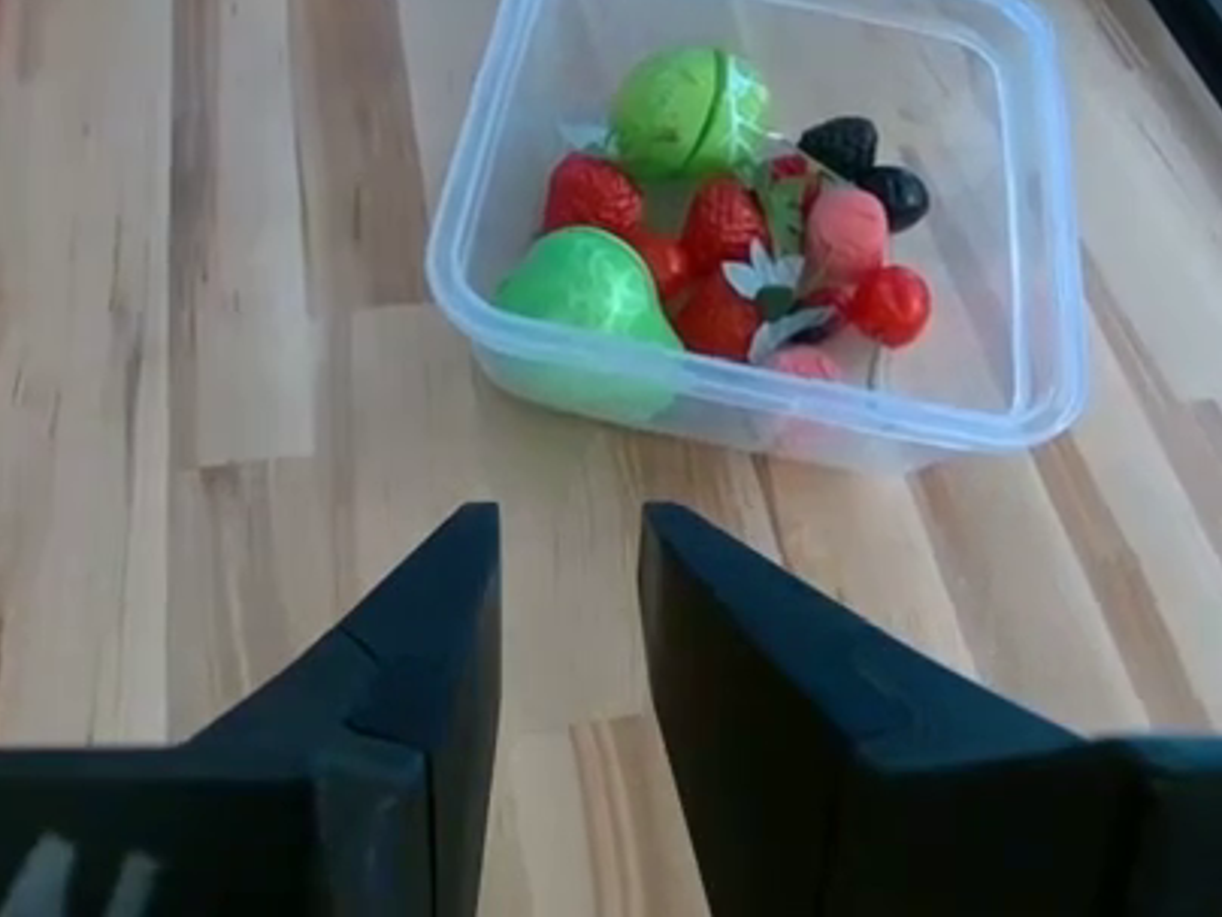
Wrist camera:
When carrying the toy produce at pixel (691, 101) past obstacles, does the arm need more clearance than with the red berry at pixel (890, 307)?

Yes.

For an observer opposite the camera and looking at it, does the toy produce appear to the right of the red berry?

Yes.

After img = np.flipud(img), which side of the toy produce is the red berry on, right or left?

Right.

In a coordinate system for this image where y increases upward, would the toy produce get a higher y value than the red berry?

Yes.

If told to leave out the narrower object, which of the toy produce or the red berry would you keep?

The toy produce.

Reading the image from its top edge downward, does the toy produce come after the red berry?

No.

